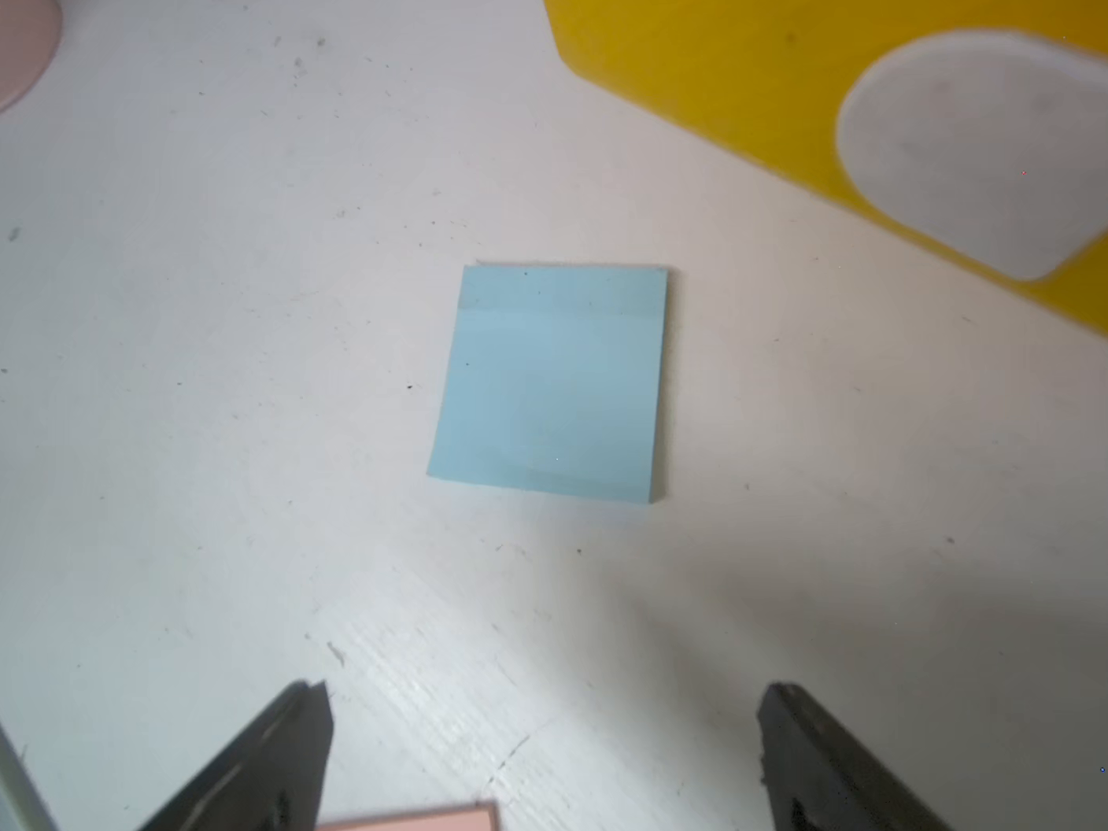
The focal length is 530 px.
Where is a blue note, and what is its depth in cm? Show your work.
Location: (555, 366)
Endpoints: (539, 489), (556, 267)
Size in the image = √((556 − 539)² + (489 − 267)²) = 223 px
Actual size ≈ 7.7 cm
Distance from the camera = focal length × actual size ÷ size in the image = 530 × 7.7 ÷ 223 = 18.3 cm
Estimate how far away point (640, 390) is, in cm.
18.2
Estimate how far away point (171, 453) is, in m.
0.222
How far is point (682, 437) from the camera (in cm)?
17.6
